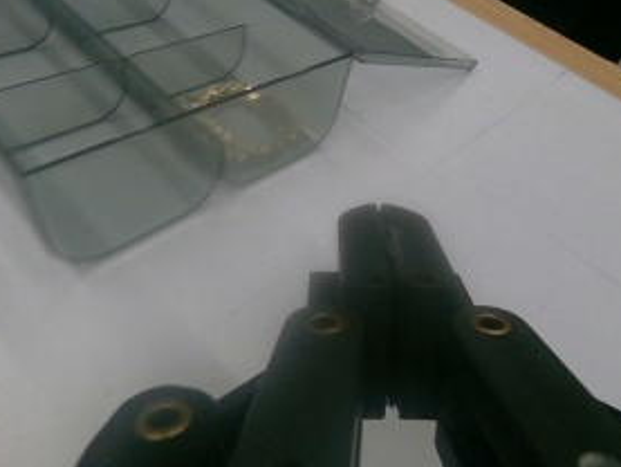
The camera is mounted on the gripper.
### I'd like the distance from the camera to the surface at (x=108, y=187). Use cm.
14.9 centimetres

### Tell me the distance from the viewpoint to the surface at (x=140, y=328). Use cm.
14.8 centimetres

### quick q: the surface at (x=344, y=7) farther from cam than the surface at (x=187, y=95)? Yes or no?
yes

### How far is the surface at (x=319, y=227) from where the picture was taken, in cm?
18.4 centimetres

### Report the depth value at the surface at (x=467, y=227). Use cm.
19.7 centimetres

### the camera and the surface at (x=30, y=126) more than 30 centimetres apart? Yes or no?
no

